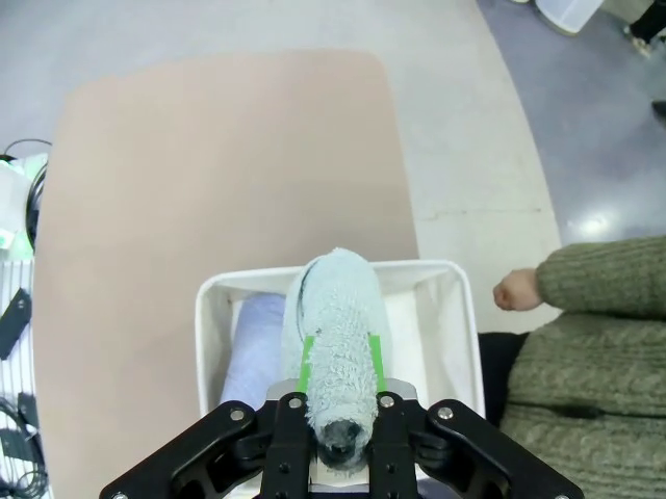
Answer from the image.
Is the surface at (203, 454) more remote from the camera than the surface at (300, 216)?
nope

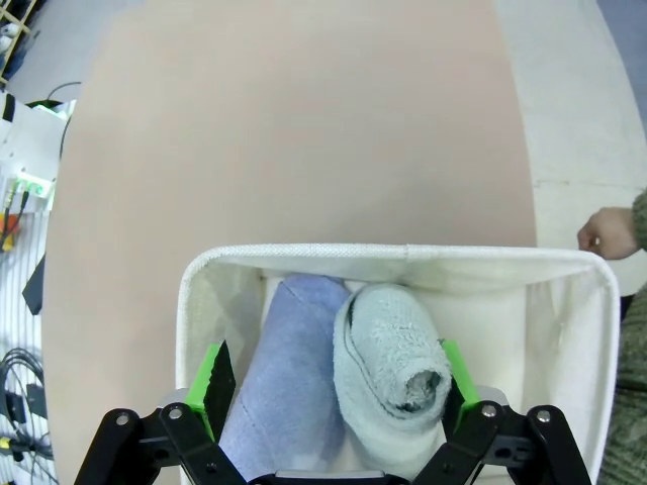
Is the surface at (548, 90) more remote from the camera than the surface at (261, 178)?
yep

